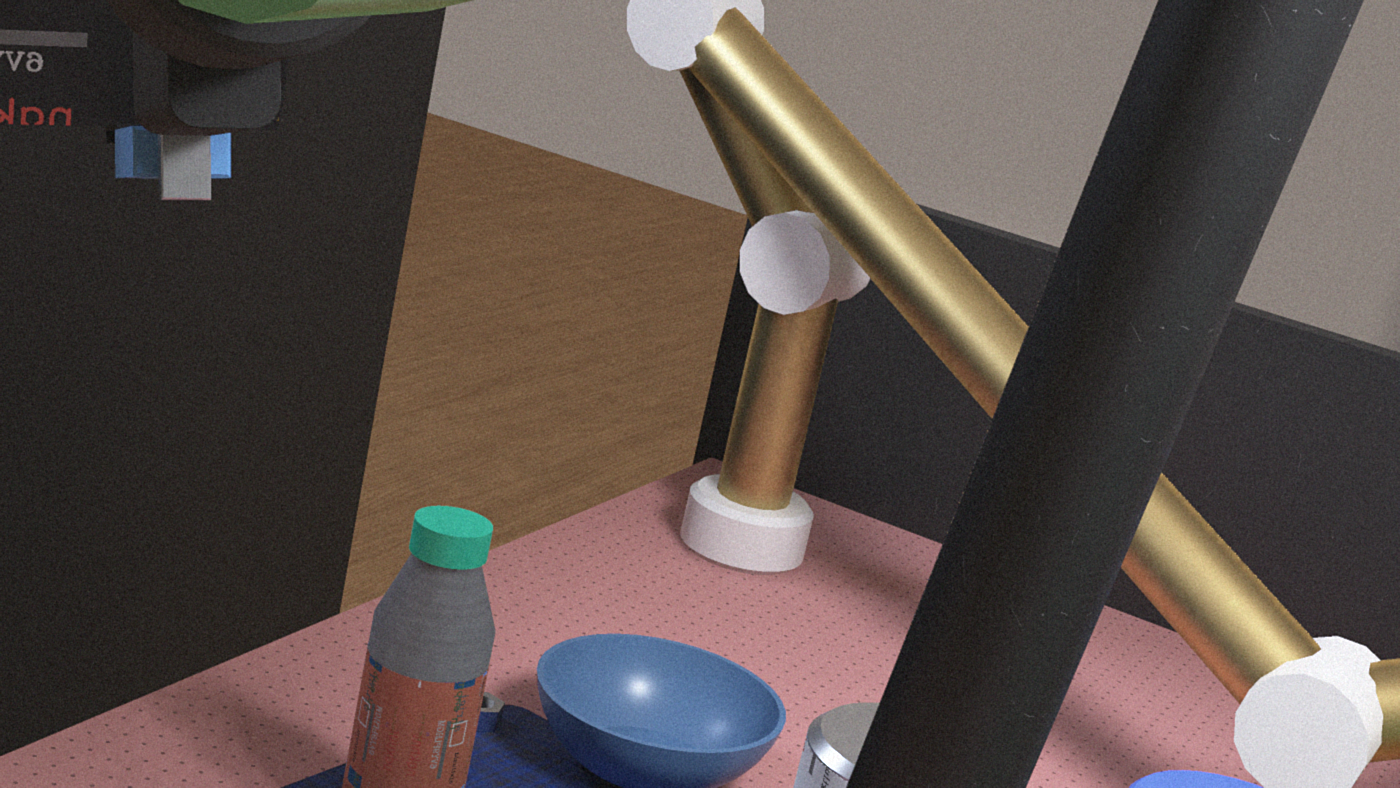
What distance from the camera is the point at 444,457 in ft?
11.222

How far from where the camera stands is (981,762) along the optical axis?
0.581 metres

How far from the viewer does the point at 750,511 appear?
3.917 ft

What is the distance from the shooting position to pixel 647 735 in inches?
38.23

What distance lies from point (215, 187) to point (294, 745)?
1.597ft

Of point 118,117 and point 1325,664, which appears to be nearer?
point 118,117

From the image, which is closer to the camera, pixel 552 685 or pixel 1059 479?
pixel 1059 479

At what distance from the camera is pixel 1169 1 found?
20.84 inches

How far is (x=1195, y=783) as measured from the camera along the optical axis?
76.1cm

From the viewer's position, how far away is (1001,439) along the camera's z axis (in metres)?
0.565

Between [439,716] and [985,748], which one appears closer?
[985,748]

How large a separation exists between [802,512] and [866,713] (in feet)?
1.400

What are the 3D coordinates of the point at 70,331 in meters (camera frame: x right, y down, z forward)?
(-0.358, -0.036, 1.213)

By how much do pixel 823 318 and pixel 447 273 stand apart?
337.6 cm

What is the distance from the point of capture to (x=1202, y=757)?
109.0 centimetres

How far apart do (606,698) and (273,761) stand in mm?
164

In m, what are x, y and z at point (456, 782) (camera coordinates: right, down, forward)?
(-0.094, 0.150, 0.823)
